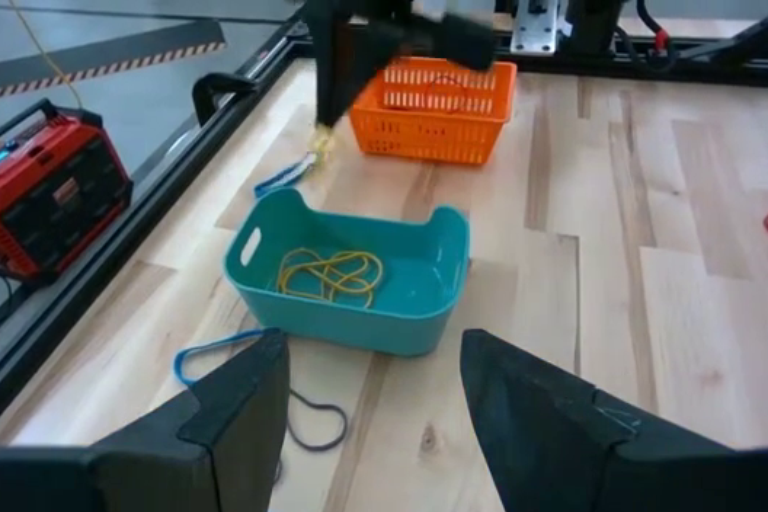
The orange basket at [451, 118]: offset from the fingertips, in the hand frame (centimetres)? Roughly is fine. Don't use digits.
Right by nine centimetres; up by four centimetres; forward by thirty-four centimetres
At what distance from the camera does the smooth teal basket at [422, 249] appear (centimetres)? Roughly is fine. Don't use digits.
Thirty-six centimetres
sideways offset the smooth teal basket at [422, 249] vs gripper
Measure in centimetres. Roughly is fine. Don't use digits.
Right by six centimetres
